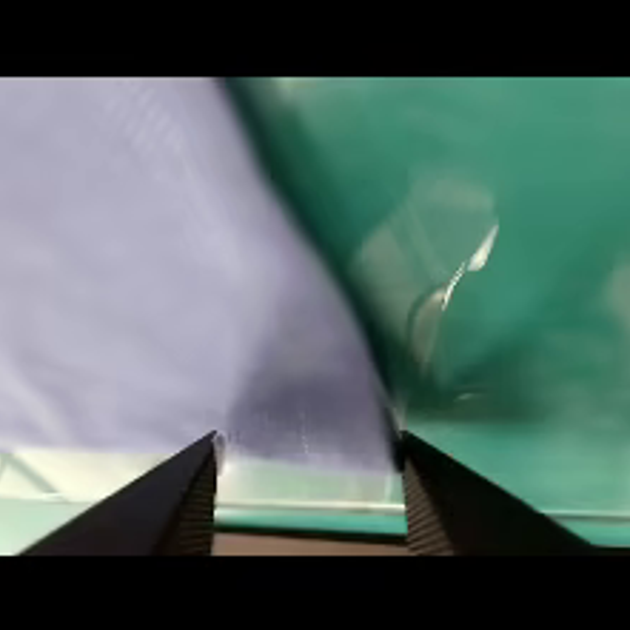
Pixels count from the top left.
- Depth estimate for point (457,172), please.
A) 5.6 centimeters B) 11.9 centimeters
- B
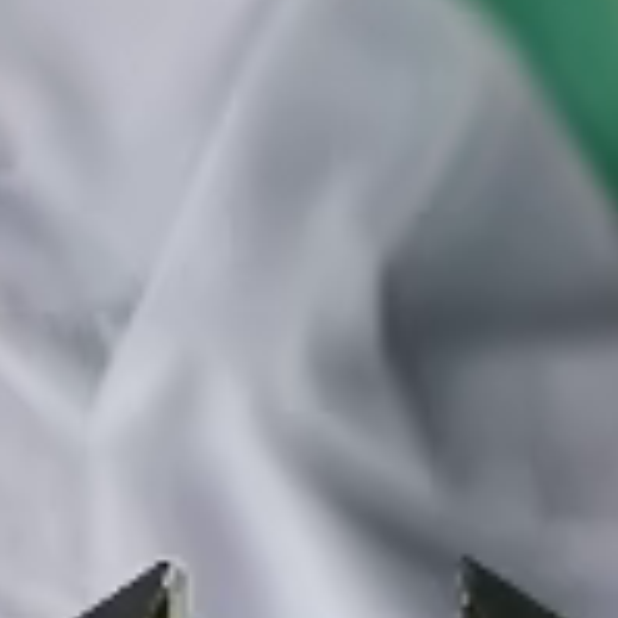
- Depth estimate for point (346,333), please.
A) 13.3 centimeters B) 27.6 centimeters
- B
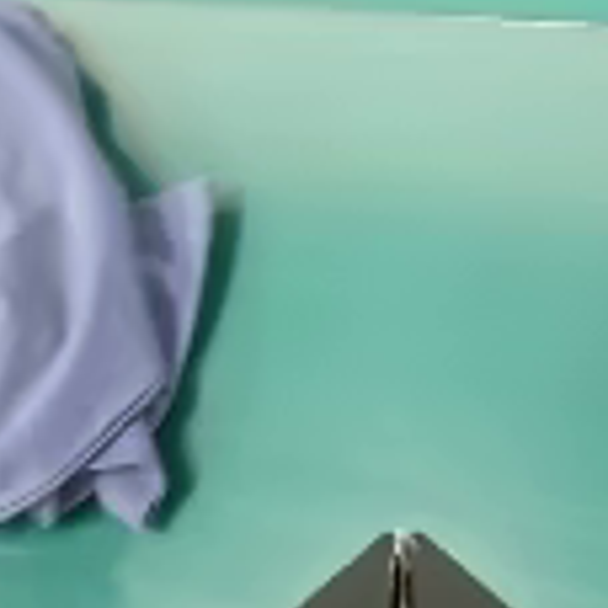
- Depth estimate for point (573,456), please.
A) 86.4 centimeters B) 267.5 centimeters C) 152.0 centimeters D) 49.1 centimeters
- D
